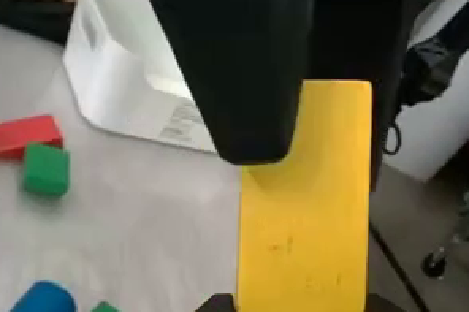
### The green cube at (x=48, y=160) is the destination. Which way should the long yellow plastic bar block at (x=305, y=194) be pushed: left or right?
left

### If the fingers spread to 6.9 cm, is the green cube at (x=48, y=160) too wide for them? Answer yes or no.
no

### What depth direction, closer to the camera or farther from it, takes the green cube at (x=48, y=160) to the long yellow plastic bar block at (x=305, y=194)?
closer

